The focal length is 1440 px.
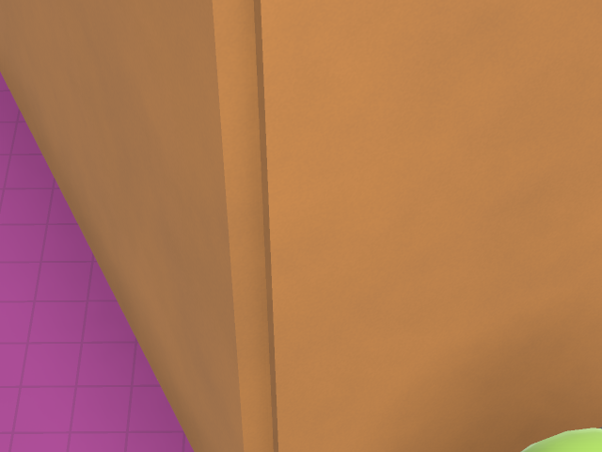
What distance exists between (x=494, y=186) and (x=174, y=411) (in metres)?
0.162

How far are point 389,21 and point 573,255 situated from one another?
118 millimetres

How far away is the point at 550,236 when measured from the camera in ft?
1.237

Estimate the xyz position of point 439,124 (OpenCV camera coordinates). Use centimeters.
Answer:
(3.1, -2.3, 32.7)

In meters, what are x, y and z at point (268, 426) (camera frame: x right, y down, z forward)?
(-0.009, 0.053, 0.385)

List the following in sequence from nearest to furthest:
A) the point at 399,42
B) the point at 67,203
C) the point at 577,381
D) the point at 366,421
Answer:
the point at 399,42, the point at 366,421, the point at 577,381, the point at 67,203

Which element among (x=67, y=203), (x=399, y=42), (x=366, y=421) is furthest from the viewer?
(x=67, y=203)

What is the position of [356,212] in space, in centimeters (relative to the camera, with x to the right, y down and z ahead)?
(1.3, -0.3, 33.5)

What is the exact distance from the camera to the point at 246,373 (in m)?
0.364

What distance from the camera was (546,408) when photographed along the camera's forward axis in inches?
17.30

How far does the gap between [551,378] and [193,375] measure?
0.349ft

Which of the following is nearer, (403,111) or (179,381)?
(403,111)

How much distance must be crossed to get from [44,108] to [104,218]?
0.063m

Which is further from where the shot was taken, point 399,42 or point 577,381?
point 577,381

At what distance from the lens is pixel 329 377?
1.232 feet

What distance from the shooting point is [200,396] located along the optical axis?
16.49 inches

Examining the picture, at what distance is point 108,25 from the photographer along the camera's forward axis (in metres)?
0.370

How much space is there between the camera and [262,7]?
10.99 inches

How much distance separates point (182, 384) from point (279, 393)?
7.7 centimetres

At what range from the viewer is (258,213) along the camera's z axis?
12.79 inches

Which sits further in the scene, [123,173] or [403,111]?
[123,173]

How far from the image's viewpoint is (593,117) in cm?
35.0

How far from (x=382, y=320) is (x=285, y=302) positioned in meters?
0.034
